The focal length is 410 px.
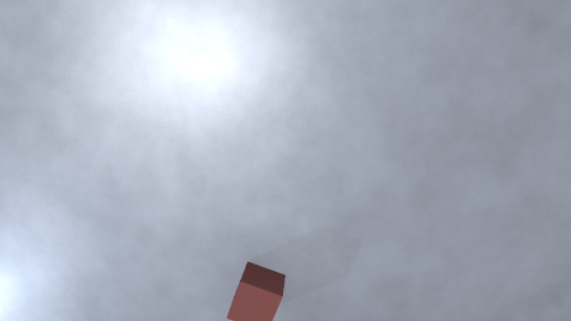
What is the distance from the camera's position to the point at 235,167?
11.55 inches

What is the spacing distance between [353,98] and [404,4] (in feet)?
0.224

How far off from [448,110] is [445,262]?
0.375 feet

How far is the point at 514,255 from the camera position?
29.4 centimetres

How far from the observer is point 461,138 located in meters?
0.279

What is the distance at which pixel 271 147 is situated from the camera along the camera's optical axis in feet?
0.947

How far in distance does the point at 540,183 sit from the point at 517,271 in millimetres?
69

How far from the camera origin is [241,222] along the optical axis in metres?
0.302

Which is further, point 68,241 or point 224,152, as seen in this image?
point 68,241

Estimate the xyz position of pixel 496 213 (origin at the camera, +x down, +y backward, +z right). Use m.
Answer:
(0.039, -0.288, 0.154)

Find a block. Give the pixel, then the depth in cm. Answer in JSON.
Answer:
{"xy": [257, 297], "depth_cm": 28.0}

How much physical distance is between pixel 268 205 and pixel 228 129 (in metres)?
0.062

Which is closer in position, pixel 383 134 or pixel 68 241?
pixel 383 134

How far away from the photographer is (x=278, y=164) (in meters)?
0.291

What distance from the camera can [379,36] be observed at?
10.58 inches

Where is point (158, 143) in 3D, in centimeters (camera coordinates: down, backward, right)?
(-1.2, -29.3, -8.9)

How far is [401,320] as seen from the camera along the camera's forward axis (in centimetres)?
31.1
